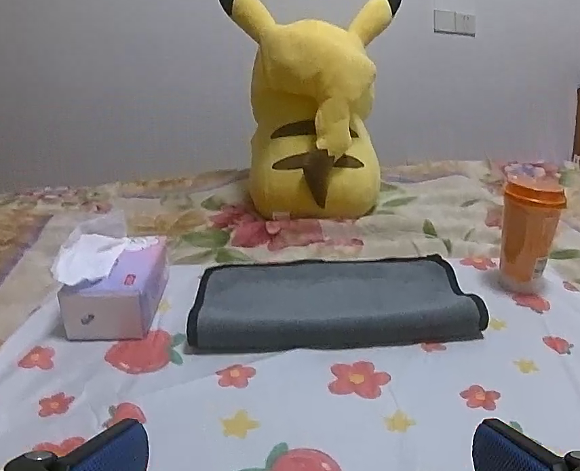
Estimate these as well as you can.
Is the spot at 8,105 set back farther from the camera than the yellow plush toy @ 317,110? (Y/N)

Y

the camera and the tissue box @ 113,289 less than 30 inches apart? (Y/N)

Y

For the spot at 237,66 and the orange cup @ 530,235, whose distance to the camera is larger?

The spot at 237,66

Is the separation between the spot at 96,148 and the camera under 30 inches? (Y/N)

N

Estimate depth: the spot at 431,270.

23.6 inches

